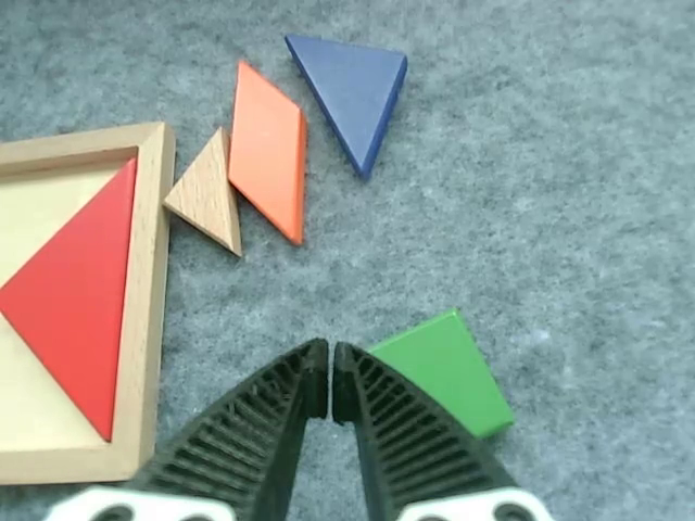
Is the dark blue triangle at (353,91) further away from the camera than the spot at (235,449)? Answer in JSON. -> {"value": true}
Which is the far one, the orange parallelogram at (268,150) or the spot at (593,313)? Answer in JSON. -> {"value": "orange parallelogram at (268,150)"}
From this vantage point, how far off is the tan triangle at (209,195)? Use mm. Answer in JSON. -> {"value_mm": 165}
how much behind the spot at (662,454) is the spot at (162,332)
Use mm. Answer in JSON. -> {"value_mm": 31}
